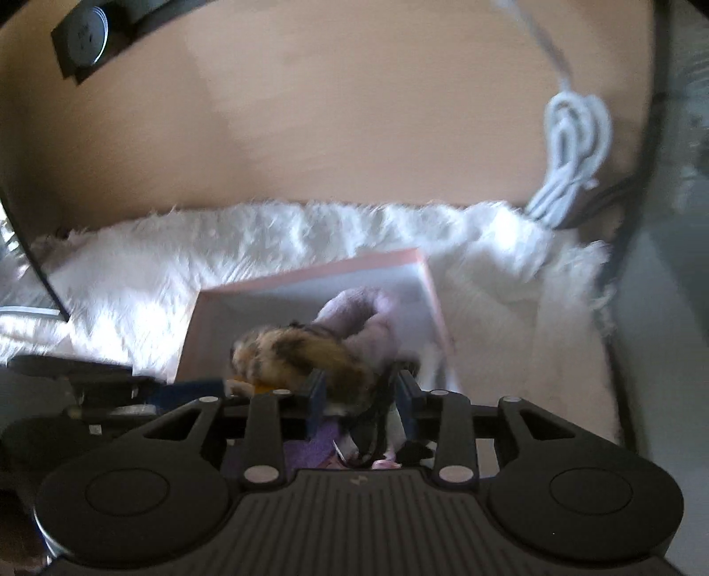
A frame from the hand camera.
- Which has more distance from the camera: the point at x=146, y=199 or the point at x=459, y=331?
= point at x=146, y=199
- If you measured from the camera, would the point at x=539, y=336 or the point at x=193, y=426 be closer?
= point at x=193, y=426
- Guess how far the point at x=201, y=129 is from the lens. Give it in m. Leave out the unit.
= 0.233
- Guess how far the point at x=555, y=122 is from the lens. Give it in m. Leave out the unit.
= 0.168
- what depth is the point at x=405, y=146 at
Give it in m. Leave out the unit.
= 0.231
- Based on this photo, what's the distance between the point at x=555, y=122 and the point at x=459, y=331 (m)? Leave out the unit.
= 0.173
